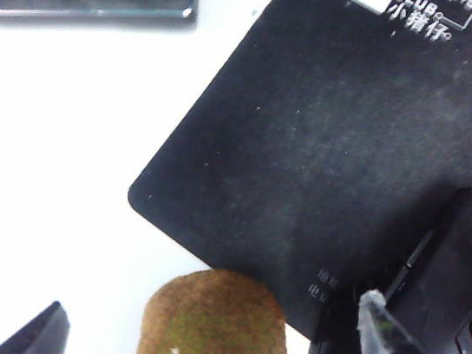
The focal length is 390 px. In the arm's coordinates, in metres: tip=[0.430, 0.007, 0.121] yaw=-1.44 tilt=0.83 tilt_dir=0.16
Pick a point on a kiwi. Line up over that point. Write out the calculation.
Kiwi: pixel (211, 316)
Where the gripper would land: (229, 291)
Offset right in the picture ~ -0.006 m
Offset up in the picture ~ -0.007 m
Picture right, in the arm's axes = (cos(yaw), sin(yaw)) = (cos(-1.44), sin(-1.44)) = (0.130, -0.991)
Picture up, in the arm's axes = (-sin(yaw), cos(yaw)) = (0.991, 0.130)
Move = offset right * picture right + offset up * picture up = -0.006 * (0.130, -0.991) + (-0.007) * (0.991, 0.130) = (-0.008, 0.005) m
Target = tip + move = (0.430, 0.007) + (-0.008, 0.005) = (0.422, 0.012) m
Length of the move = sqrt((-0.008)**2 + 0.005**2) = 0.009 m
Lined up to begin with (within 0.02 m)? 0.009 < 0.02, so yes
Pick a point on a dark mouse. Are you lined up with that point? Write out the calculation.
Dark mouse: pixel (462, 291)
Where the gripper would land: (229, 291)
Offset right in the picture ~ 0.084 m
Offset up in the picture ~ 0.002 m
Picture right, in the arm's axes = (cos(yaw), sin(yaw)) = (cos(-1.44), sin(-1.44)) = (0.130, -0.991)
Picture up, in the arm's axes = (-sin(yaw), cos(yaw)) = (0.991, 0.130)
Move = offset right * picture right + offset up * picture up = 0.084 * (0.130, -0.991) + 0.002 * (0.991, 0.130) = (0.013, -0.083) m
Target = tip + move = (0.430, 0.007) + (0.013, -0.083) = (0.443, -0.076) m
Length of the move = sqrt(0.013**2 + (-0.083)**2) = 0.084 m
Lined up (within 0.02 m)? 0.084 >= 0.02, so no
